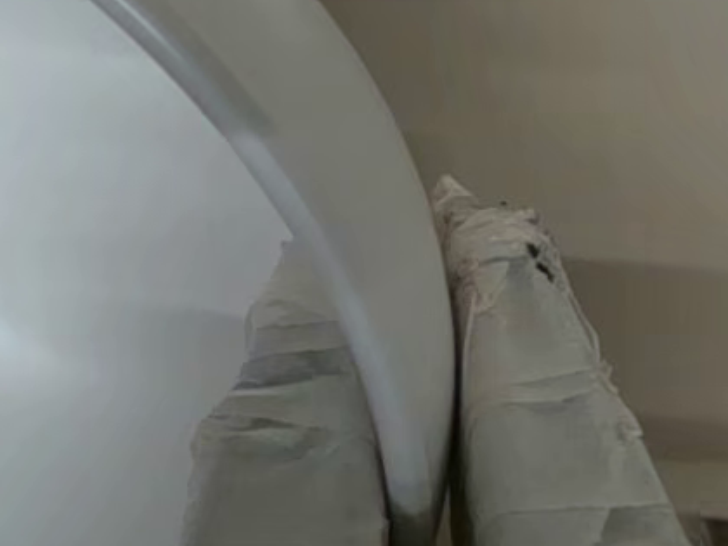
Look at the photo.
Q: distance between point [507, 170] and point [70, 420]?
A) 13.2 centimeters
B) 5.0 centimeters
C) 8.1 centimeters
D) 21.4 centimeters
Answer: C) 8.1 centimeters
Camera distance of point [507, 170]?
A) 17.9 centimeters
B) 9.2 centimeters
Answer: A) 17.9 centimeters
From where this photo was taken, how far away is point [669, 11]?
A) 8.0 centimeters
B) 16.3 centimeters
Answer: B) 16.3 centimeters
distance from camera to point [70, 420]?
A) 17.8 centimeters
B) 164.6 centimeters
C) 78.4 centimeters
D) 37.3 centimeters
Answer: A) 17.8 centimeters
